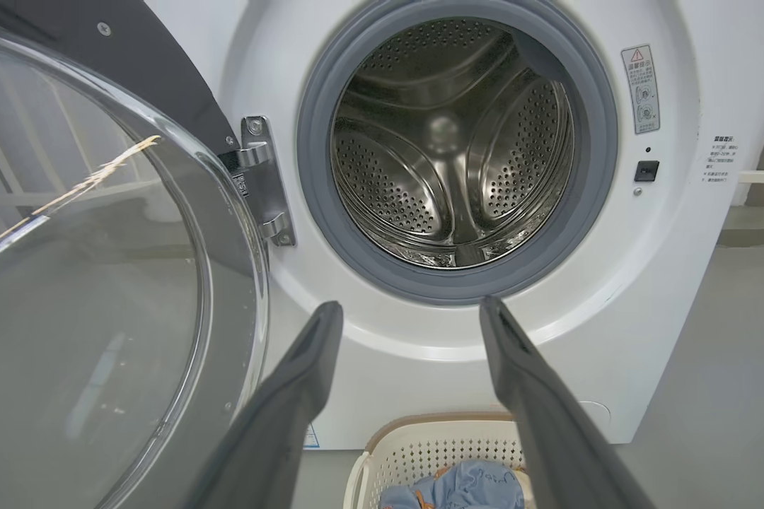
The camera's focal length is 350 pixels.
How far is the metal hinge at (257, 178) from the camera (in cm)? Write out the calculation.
True span ≈ 12.1 cm
Opposite edges: (243, 119), (272, 241)
Span in the image = √((272 - 243)² + (241 - 119)²) = 125 px
Depth = focal length × true span / span in the image = 350 × 12.1 / 125 = 33.9 cm
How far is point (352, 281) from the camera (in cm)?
41.9
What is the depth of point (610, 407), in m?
0.50
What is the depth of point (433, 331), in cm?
45.6
